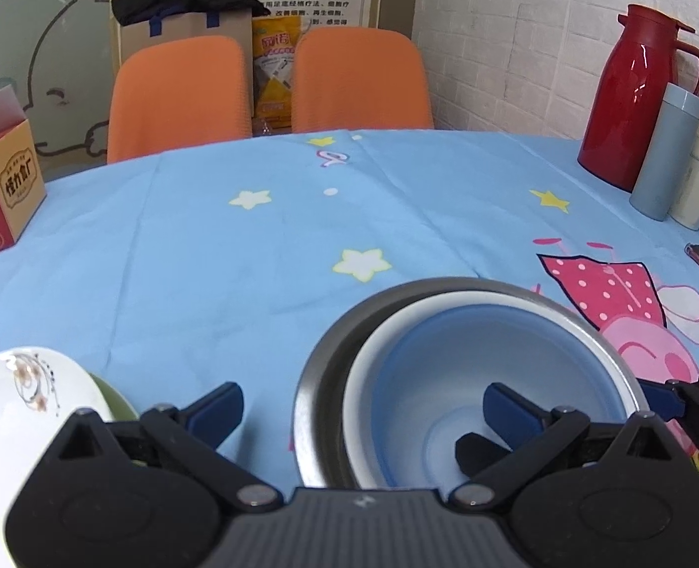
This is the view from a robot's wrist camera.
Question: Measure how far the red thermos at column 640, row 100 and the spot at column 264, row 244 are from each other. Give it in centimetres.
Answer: 51.6 centimetres

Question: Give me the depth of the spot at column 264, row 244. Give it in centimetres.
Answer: 26.2 centimetres

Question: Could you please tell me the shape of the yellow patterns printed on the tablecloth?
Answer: Five-pointed stars

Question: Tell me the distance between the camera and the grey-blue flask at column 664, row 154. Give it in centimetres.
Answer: 30.8 centimetres

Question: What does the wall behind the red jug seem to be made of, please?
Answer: It seems to be made of white-painted bricks.

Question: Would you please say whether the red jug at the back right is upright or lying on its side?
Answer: It is upright

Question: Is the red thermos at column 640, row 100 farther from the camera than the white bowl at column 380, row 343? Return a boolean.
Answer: true

